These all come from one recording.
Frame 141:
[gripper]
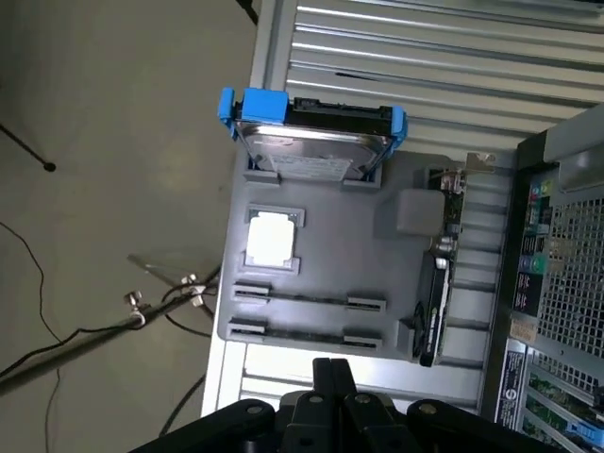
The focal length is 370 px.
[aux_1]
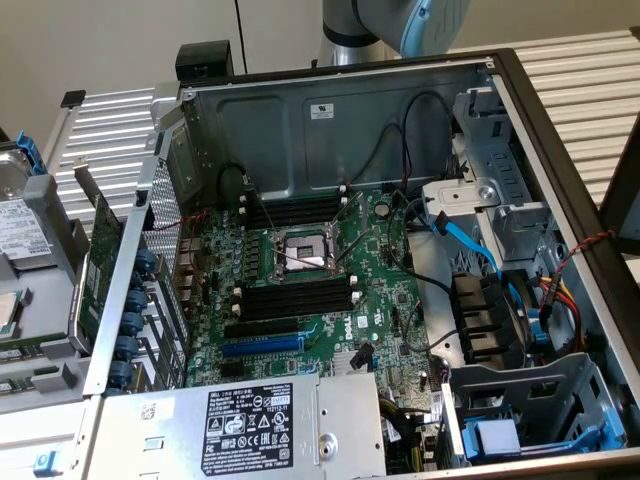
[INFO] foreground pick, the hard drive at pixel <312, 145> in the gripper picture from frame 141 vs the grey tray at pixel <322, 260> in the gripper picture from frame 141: The hard drive.
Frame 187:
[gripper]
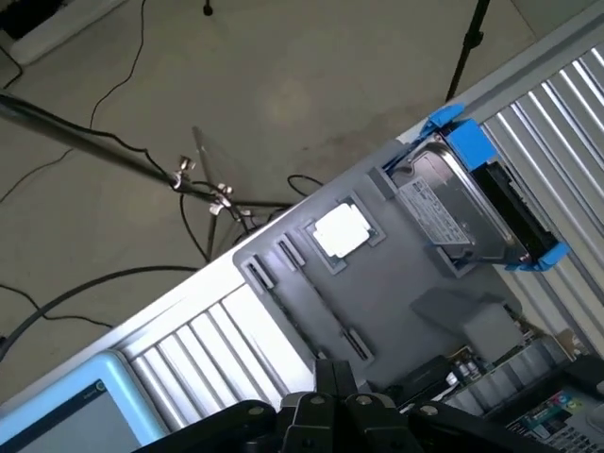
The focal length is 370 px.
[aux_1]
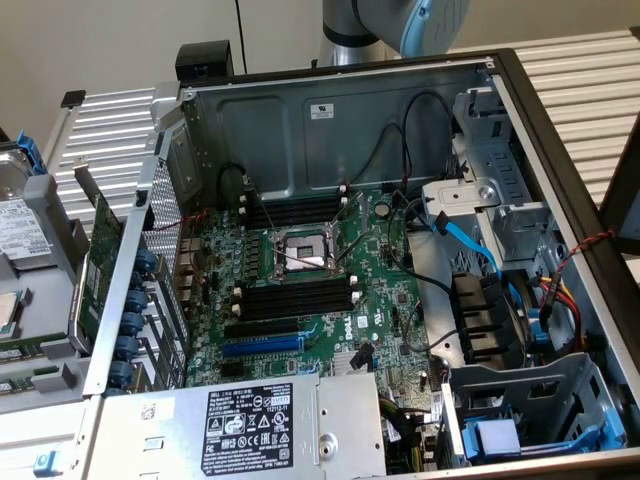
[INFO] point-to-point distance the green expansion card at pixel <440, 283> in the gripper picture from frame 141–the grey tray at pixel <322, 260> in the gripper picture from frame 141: 12 cm.
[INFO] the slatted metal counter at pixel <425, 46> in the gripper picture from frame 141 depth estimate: 39 cm.
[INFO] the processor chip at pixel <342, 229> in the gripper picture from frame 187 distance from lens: 36 cm.
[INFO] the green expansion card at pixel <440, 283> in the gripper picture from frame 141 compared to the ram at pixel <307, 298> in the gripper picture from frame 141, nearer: The green expansion card.
